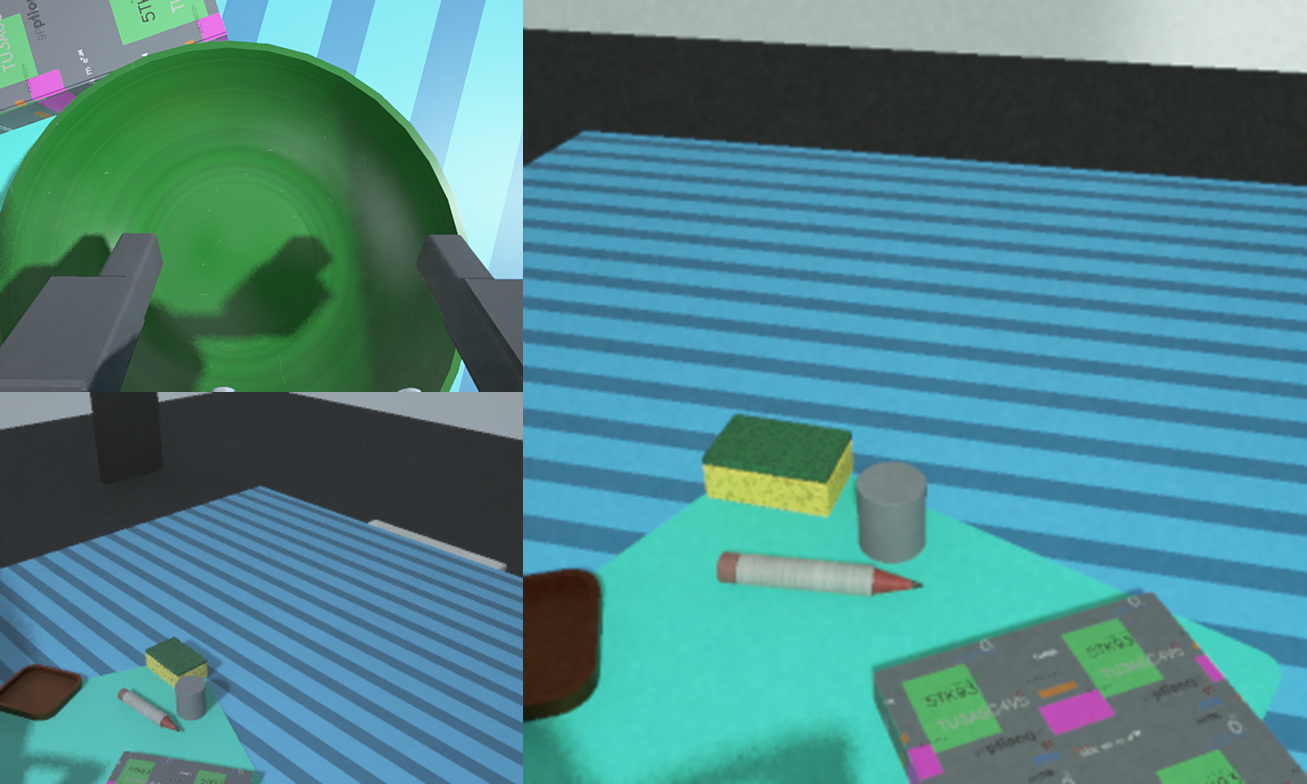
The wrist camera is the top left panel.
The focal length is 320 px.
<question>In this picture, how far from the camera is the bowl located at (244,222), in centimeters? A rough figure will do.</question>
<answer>17 cm.</answer>
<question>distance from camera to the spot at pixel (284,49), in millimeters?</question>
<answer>127 mm.</answer>
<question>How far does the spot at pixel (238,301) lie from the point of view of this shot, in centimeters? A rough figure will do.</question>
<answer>16 cm.</answer>
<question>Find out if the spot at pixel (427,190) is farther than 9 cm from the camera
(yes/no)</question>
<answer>Yes.</answer>
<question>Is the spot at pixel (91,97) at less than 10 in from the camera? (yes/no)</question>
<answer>Yes.</answer>
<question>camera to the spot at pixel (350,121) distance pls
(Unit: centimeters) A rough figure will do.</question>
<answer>14 cm.</answer>
